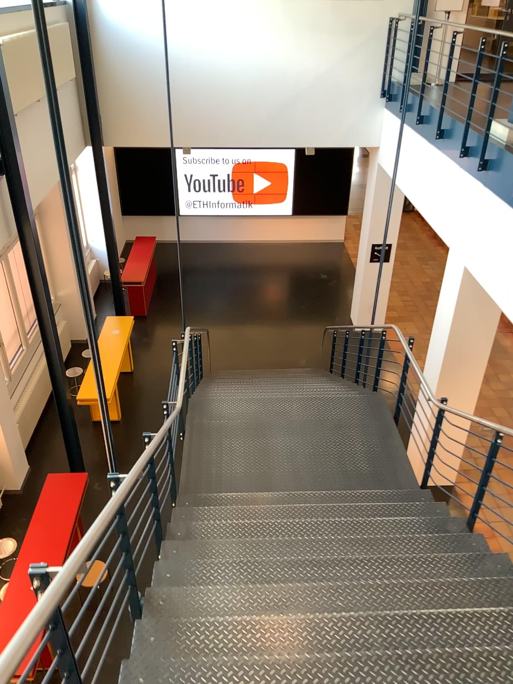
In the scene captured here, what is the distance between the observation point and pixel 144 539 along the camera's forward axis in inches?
130

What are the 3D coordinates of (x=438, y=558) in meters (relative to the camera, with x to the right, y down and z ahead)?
(1.12, 1.37, 3.49)

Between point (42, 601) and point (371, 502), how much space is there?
11.8 ft

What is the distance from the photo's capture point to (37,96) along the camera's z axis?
1.84 meters

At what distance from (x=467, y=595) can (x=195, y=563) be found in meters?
1.53

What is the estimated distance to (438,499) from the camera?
15.2 ft

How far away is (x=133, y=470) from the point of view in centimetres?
249

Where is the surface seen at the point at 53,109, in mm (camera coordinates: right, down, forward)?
(-673, -750, 1894)

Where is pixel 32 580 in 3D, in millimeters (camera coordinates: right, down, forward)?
(-589, 646, 1498)

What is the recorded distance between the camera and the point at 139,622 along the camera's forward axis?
8.91ft

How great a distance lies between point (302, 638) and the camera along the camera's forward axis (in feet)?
8.50

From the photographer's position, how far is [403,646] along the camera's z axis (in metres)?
2.53

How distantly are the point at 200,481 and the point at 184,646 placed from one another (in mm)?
2404

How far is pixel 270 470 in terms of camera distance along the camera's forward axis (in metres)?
4.97

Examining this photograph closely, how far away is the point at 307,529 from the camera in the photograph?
3945 mm
